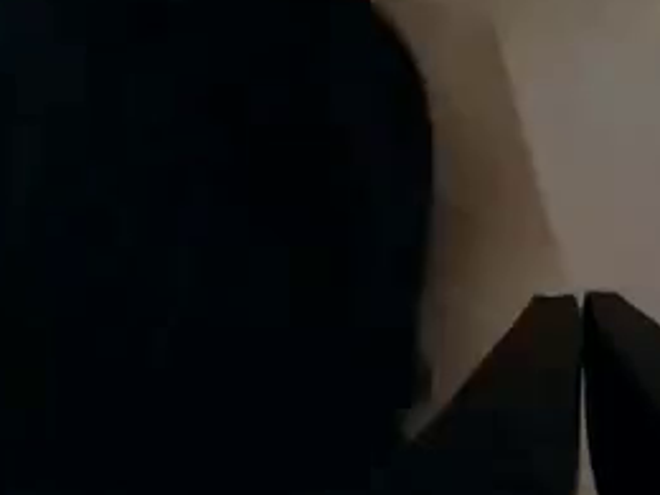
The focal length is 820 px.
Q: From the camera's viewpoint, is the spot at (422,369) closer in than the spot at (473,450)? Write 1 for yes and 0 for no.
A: 0
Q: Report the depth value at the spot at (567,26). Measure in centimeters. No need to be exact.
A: about 24 cm
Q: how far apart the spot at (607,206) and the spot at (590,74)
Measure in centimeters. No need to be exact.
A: about 4 cm
